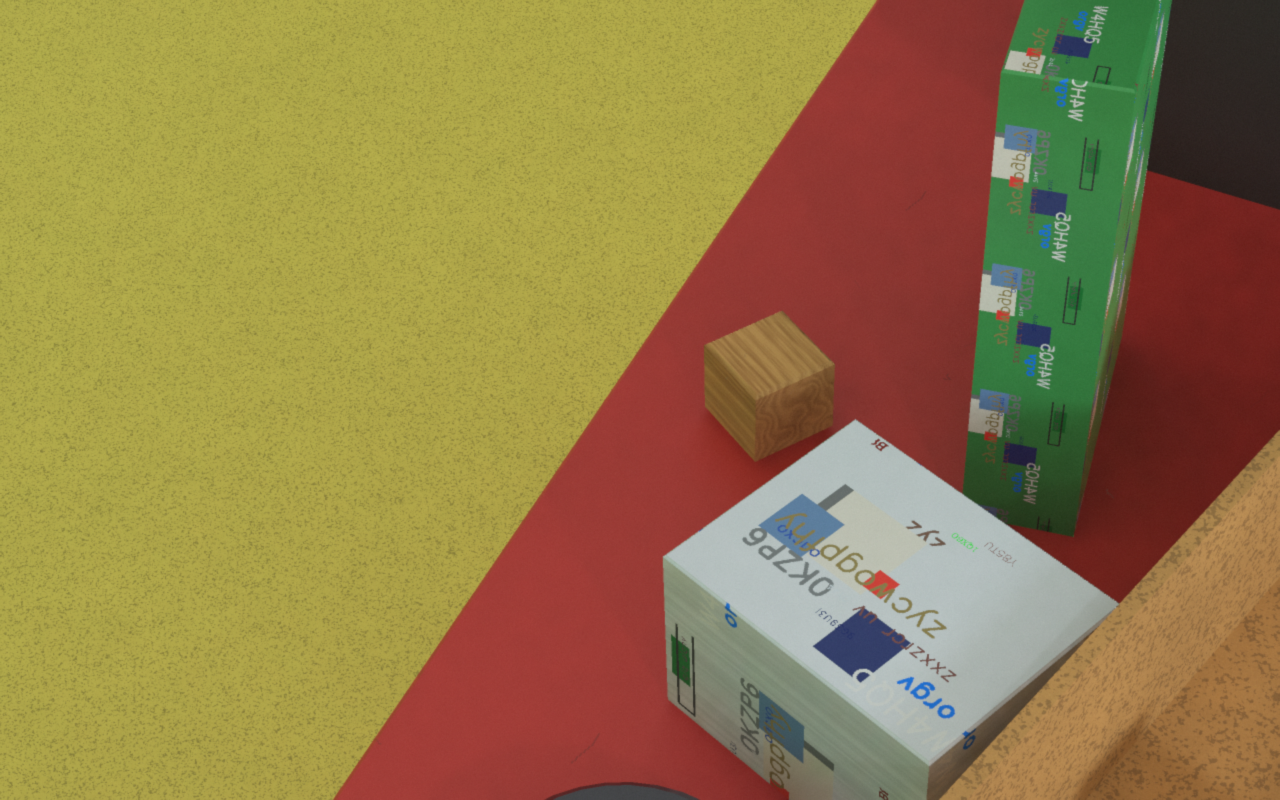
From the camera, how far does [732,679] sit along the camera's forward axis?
0.70 m

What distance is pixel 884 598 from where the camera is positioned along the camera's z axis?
684mm

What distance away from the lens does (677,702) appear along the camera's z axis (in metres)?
0.74

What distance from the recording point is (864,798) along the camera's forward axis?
68.0 centimetres

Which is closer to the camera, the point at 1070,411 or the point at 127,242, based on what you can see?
the point at 1070,411

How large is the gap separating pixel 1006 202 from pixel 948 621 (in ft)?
0.40

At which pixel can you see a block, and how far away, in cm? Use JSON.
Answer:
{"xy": [769, 385], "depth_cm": 79.6}

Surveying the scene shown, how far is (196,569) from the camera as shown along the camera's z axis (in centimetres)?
162.3

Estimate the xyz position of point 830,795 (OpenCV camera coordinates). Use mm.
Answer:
(54, 112, 694)

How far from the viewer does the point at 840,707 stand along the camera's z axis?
26.13 inches

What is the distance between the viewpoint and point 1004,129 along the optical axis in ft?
2.24

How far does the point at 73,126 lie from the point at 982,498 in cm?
133.3

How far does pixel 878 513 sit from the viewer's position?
707mm

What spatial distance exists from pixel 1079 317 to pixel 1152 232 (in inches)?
7.20

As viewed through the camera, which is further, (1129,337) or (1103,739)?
(1129,337)

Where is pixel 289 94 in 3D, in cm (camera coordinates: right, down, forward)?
(-28.4, -24.8, 198.8)

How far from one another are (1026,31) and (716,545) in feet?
0.55

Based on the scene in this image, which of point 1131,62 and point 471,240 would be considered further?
point 471,240
